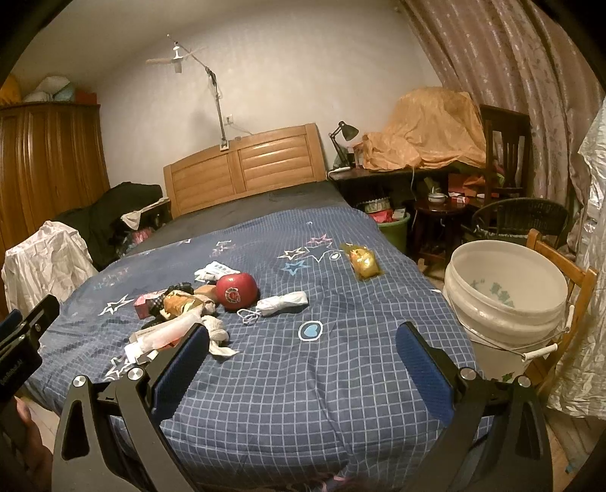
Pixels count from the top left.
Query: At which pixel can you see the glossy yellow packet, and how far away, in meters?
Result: (364, 261), 0.42 meters
